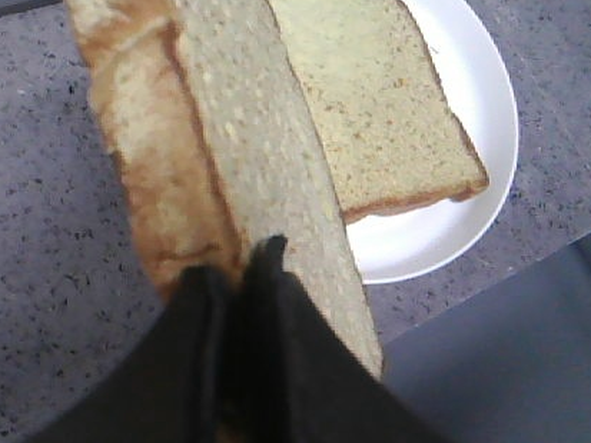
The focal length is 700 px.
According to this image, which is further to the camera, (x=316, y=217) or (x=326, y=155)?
(x=326, y=155)

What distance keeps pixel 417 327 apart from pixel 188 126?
0.233 meters

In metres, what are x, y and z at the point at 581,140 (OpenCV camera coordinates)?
(0.152, -0.044, 0.386)

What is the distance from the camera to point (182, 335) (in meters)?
0.091

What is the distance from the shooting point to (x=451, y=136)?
33.1 centimetres

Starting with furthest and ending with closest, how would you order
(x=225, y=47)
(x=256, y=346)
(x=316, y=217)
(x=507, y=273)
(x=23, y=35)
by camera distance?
(x=507, y=273), (x=23, y=35), (x=316, y=217), (x=225, y=47), (x=256, y=346)

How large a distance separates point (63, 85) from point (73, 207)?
57mm

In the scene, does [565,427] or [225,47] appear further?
[565,427]

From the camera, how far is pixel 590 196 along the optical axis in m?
0.376

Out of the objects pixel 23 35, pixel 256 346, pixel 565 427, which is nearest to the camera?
pixel 256 346

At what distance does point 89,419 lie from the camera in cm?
7.1

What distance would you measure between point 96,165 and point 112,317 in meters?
0.065

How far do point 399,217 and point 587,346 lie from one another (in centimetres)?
102.1

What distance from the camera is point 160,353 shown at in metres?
0.087

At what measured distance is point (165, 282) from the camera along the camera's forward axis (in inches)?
4.46

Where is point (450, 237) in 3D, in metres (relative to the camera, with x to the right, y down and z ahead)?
(0.069, 0.007, 0.324)

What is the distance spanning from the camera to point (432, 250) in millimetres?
320

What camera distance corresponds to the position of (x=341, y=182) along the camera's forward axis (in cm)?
30.5

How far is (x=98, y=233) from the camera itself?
0.285 metres

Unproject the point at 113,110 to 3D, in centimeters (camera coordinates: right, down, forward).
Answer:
(-3.0, -1.8, 11.3)

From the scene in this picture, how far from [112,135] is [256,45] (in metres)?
0.051

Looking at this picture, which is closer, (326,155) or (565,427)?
(326,155)
